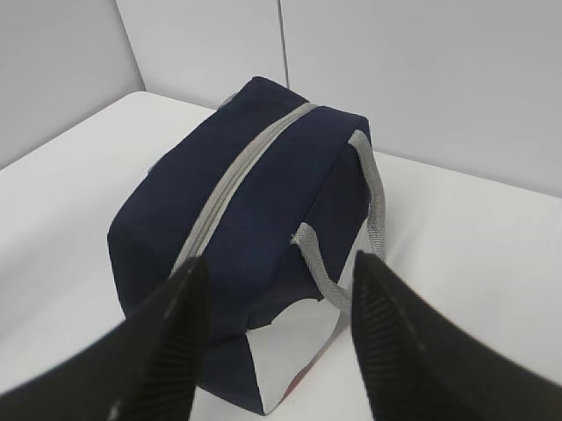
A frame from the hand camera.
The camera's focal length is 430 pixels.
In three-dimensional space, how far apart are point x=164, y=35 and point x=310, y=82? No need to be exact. Close to 0.34 metres.
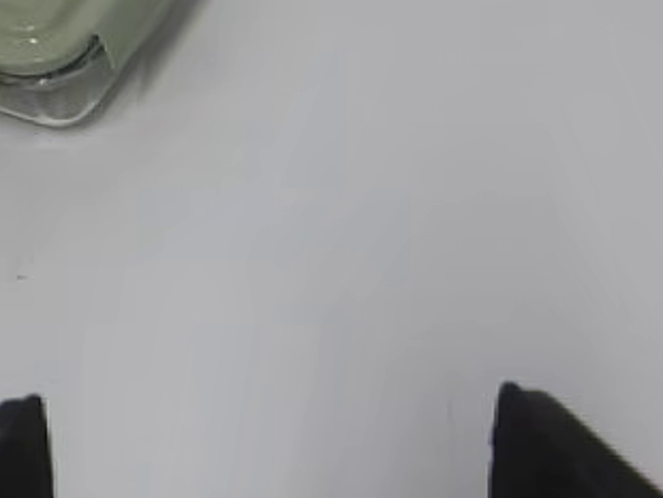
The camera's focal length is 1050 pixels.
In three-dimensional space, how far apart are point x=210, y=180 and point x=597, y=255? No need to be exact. Close to 0.16 metres.
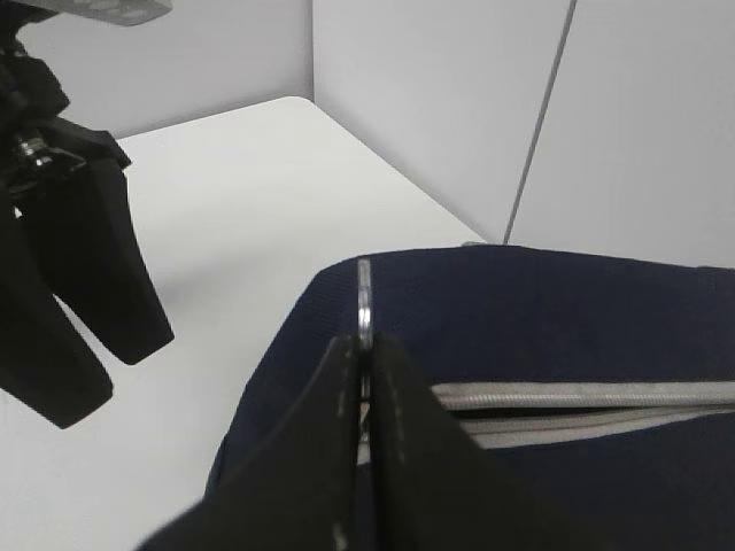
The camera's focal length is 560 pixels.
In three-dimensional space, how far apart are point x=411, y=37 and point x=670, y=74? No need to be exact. Close to 0.29 metres.
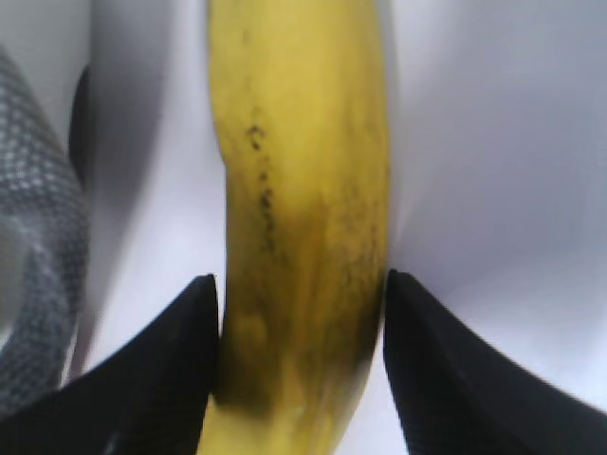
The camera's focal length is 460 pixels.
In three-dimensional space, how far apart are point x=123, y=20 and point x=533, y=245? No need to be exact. Close to 0.14 metres.
